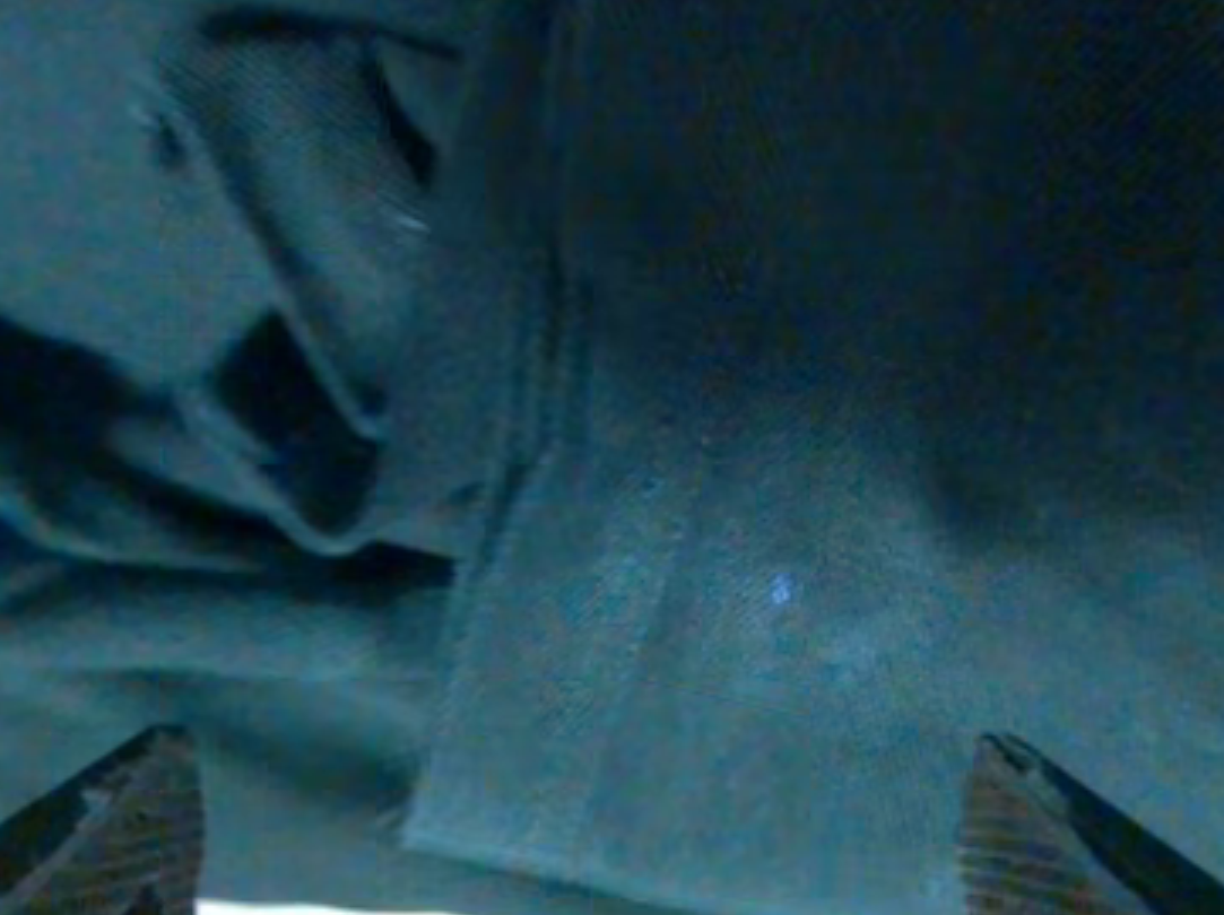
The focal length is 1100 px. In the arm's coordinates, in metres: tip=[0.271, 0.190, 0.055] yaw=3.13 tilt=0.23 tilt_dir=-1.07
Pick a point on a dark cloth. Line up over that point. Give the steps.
Dark cloth: at (605, 320)
Where the gripper would land: (627, 603)
Gap right in the picture ≈ -0.002 m
Gap up in the picture ≈ 0.037 m
Picture right, in the arm's axes = (cos(yaw), sin(yaw)) = (cos(3.13), sin(3.13)) = (-1.000, 0.012)
Picture up, in the arm's axes = (-sin(yaw), cos(yaw)) = (-0.012, -1.000)
Move = gap right × picture right + gap up × picture up = -0.002 × (-1.000, 0.012) + 0.037 × (-0.012, -1.000) = (0.002, -0.037) m
New position = tip + move = (0.271, 0.190) + (0.002, -0.037) = (0.273, 0.153) m
Length of the move = √(0.002² + (-0.037)²) = 0.037 m
Already lined up (within 0.02 m)? 0.037 ≥ 0.02, so no
